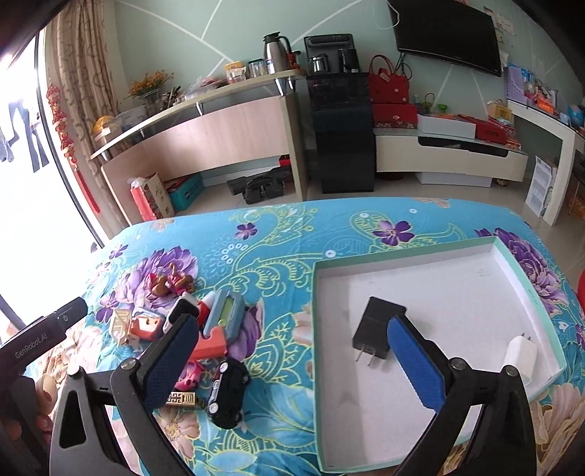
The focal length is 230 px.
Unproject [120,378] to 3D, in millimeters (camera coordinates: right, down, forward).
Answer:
(-60, 44, 52)

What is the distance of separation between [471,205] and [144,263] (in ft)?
2.203

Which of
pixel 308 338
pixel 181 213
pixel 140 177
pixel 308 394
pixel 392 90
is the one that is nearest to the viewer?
pixel 308 394

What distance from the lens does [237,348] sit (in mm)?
236

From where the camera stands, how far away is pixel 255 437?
0.153m

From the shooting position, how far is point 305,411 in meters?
0.170

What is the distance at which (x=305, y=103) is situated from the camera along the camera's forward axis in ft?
3.937

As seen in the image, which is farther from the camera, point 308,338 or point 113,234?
point 113,234

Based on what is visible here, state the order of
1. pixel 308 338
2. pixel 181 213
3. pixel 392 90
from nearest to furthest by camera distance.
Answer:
1. pixel 308 338
2. pixel 392 90
3. pixel 181 213

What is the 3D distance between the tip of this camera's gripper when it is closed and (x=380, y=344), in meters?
0.108

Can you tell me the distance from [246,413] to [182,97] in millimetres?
1810

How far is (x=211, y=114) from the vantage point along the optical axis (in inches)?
46.59

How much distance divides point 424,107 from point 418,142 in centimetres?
41.7

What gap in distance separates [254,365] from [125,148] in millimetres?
1831

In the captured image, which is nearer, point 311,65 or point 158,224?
point 158,224

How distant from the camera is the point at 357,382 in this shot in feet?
0.596

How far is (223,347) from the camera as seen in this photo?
0.724 ft

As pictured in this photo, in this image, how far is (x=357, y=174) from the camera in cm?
120.3

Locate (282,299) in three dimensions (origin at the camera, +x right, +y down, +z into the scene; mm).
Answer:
(-12, 60, 279)

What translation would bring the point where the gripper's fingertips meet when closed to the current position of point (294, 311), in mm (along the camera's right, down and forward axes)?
(2, 35, 131)

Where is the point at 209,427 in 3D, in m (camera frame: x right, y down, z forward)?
(-0.083, 0.177, 0.164)

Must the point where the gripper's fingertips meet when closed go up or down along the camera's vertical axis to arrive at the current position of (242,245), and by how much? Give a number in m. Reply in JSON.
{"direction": "up", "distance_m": 0.047}

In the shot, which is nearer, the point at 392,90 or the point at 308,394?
the point at 308,394

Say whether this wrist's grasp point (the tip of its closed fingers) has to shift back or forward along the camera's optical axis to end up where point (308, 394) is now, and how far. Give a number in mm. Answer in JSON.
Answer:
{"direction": "forward", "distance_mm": 54}

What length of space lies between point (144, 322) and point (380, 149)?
1.297 m

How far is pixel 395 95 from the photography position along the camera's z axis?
3.350 ft

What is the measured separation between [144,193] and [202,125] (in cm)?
58.7
